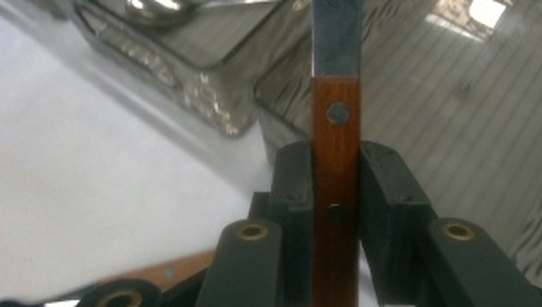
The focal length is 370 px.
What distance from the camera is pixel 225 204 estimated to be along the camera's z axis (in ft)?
0.76

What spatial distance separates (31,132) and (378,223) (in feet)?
0.88

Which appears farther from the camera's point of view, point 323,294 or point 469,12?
point 469,12

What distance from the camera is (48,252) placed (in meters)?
0.23

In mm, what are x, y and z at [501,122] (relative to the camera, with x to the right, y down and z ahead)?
(155, -21, 237)

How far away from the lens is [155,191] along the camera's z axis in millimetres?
241

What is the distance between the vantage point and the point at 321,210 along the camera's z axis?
8.9 cm

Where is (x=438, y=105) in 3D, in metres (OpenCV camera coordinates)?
(0.115, -0.033, 0.246)

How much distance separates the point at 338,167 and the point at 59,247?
0.21 meters

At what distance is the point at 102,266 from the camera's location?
0.734 feet

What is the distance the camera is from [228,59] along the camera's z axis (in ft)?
0.60

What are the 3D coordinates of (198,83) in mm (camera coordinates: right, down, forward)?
(-39, -38, 203)

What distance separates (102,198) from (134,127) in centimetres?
5.1

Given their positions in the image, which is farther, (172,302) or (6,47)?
(6,47)

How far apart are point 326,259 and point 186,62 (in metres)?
0.13

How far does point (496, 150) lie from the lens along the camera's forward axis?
22.9cm

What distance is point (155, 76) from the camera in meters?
0.24

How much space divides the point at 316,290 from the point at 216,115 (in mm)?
158

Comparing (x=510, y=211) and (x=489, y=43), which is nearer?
(x=510, y=211)

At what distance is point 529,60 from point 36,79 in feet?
1.19

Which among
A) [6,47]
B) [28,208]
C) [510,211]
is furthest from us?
[6,47]

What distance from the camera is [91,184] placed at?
0.25 m

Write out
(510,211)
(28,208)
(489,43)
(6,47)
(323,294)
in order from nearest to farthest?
(323,294), (510,211), (28,208), (489,43), (6,47)
